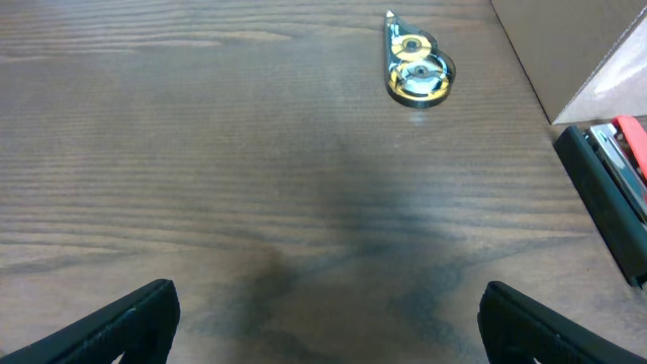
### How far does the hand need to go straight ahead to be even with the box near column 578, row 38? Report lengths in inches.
About 5.3 inches

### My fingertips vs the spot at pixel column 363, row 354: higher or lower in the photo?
Higher

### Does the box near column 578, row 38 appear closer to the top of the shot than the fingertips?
Yes

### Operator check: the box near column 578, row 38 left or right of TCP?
Right

